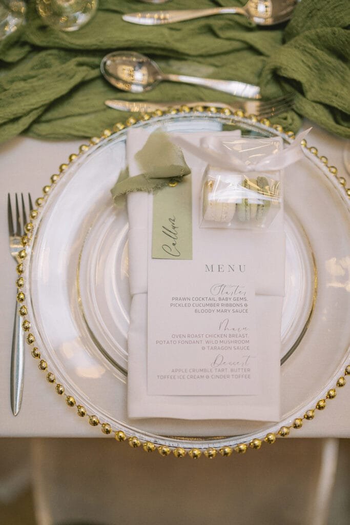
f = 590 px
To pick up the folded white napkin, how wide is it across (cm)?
About 14.0 centimetres across.
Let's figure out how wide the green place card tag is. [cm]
Around 3.6 centimetres, I'd say.
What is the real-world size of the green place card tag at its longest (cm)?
Somewhere around 7.7 centimetres.
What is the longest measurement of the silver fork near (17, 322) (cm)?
20.9 centimetres end to end.
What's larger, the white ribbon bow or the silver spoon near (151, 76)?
The silver spoon, by longest dimension.
